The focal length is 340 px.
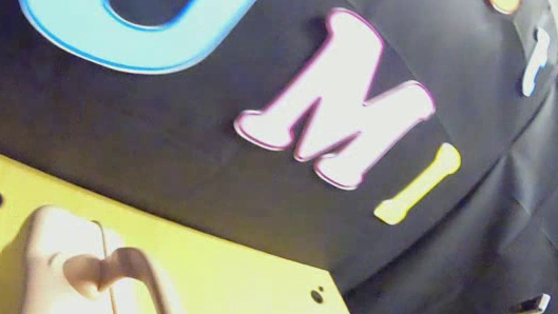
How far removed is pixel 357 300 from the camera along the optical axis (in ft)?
3.351

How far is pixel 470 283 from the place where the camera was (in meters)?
0.910

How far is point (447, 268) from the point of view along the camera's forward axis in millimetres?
940

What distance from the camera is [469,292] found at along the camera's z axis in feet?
2.977

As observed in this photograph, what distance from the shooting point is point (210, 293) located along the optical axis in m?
0.628
